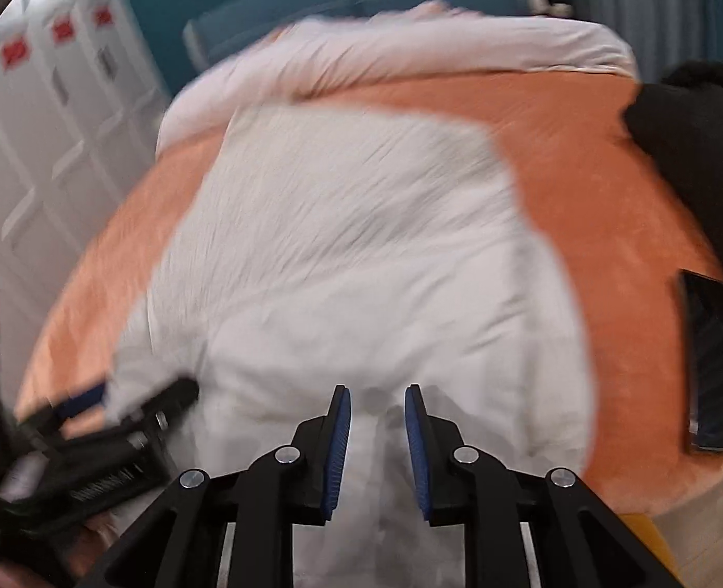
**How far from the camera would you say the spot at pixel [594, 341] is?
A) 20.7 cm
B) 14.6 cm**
A)

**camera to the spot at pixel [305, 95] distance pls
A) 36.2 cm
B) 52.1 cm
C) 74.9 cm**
C)

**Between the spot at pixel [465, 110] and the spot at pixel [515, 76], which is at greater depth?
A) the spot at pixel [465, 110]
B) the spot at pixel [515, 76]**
B)

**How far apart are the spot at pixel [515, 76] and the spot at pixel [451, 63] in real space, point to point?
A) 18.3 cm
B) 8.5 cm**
A)

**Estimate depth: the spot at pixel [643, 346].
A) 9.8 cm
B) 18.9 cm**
B)

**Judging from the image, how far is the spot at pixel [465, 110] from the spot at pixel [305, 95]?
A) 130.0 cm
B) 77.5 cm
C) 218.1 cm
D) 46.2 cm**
D)

